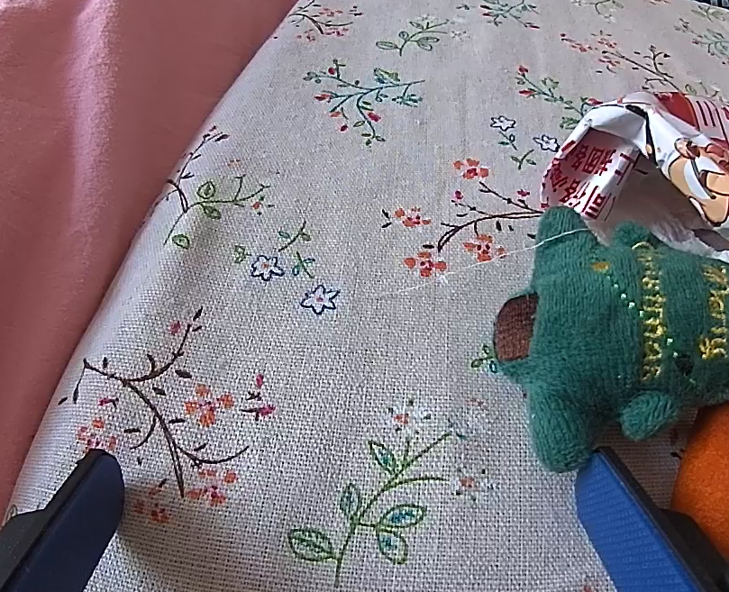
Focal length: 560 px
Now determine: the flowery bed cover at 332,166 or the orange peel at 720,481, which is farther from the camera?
the flowery bed cover
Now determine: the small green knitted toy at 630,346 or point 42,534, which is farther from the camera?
the small green knitted toy at 630,346
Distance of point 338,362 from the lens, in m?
0.128 m
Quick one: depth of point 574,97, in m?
0.200 m
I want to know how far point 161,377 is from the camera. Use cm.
12.5 cm
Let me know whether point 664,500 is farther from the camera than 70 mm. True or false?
true
